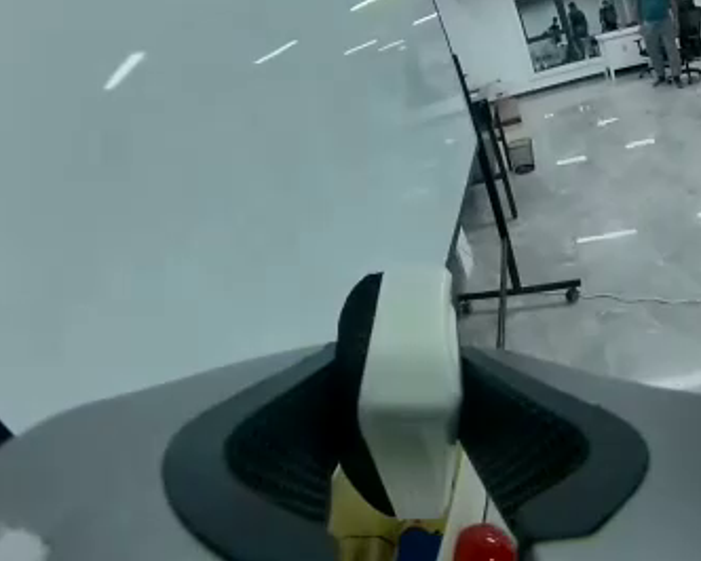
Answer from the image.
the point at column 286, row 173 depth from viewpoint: 0.222 metres.
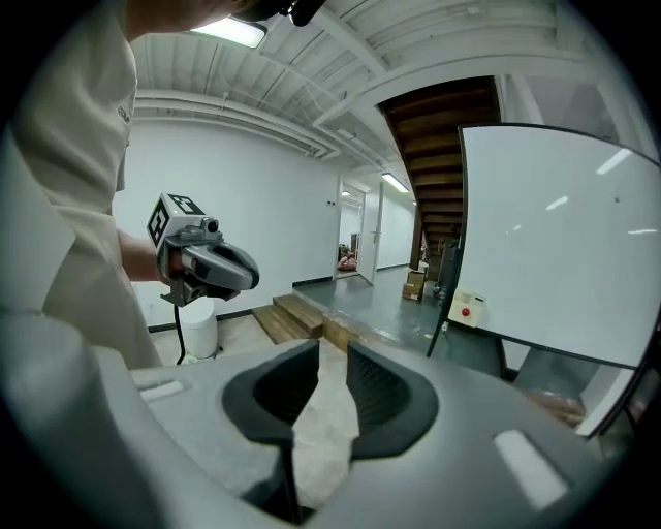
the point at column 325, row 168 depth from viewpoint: 2.598 metres.
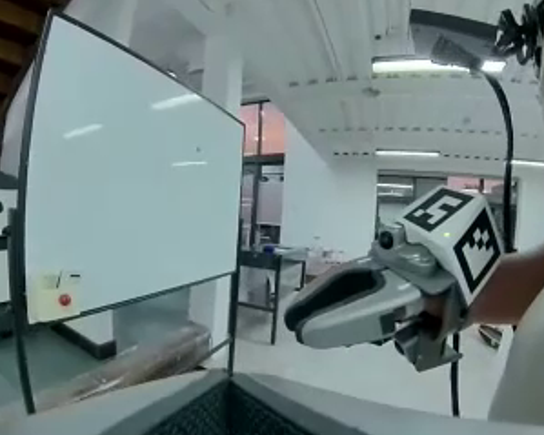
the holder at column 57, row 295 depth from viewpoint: 0.521 metres.
